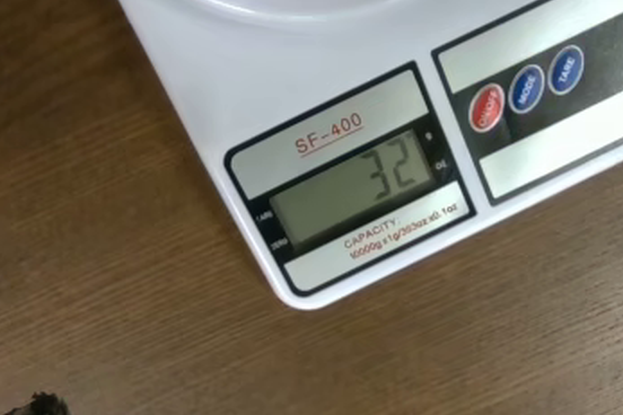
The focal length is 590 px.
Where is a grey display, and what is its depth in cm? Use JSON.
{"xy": [374, 180], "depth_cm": 19.1}
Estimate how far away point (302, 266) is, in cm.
19.5
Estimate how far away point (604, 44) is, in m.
0.188
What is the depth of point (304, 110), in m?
0.181
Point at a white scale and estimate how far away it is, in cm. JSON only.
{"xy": [413, 70], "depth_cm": 18.3}
